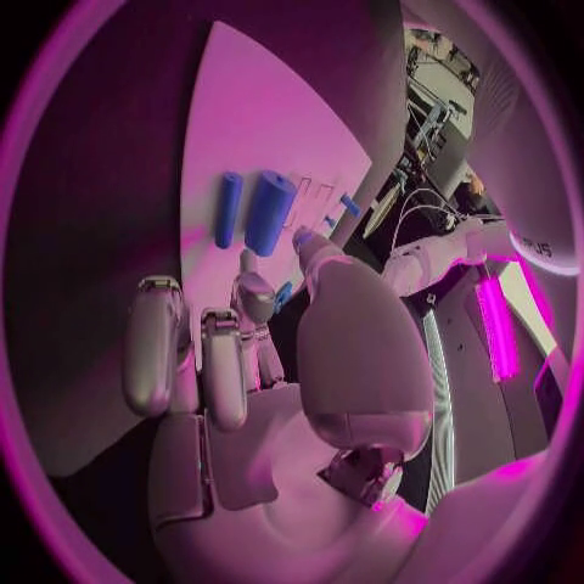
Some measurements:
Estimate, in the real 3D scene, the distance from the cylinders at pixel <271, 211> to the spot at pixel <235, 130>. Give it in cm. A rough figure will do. 6 centimeters
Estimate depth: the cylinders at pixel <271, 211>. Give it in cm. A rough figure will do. 12 centimeters
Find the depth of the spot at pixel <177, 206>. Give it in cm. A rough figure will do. 9 centimeters
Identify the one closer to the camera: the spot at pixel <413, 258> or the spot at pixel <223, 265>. The spot at pixel <223, 265>
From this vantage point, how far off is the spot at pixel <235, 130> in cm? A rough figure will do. 8 centimeters
